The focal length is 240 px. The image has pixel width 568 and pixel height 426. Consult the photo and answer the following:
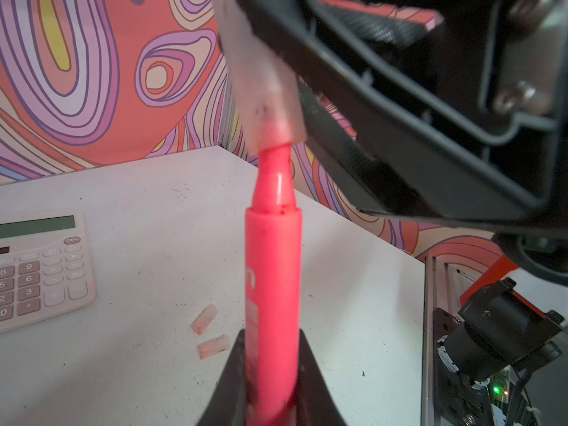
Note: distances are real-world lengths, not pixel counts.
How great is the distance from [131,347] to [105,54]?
52.6 cm

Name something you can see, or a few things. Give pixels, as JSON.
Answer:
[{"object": "translucent pale cap", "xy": [266, 92]}, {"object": "pink-red pen", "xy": [272, 288]}]

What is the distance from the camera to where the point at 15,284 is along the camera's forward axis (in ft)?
0.830

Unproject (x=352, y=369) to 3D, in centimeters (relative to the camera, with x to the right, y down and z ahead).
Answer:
(9.1, 19.9, 33.4)

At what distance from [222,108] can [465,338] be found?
0.821 m

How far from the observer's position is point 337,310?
1.338 ft

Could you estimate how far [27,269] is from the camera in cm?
26.6

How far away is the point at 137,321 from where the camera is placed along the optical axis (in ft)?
0.938

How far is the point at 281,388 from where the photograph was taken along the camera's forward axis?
0.061 m

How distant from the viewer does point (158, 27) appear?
524mm

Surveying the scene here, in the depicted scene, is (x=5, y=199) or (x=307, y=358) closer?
(x=307, y=358)

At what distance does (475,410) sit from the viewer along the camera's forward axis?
0.336 metres

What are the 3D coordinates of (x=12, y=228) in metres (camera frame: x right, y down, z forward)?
(-0.353, 0.019, 0.285)

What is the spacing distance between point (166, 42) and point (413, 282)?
77.0cm

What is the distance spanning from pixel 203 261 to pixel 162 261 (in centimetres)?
6.3

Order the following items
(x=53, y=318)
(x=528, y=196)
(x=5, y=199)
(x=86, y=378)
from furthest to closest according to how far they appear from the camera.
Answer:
1. (x=5, y=199)
2. (x=53, y=318)
3. (x=86, y=378)
4. (x=528, y=196)

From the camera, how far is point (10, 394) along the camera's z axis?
0.661ft
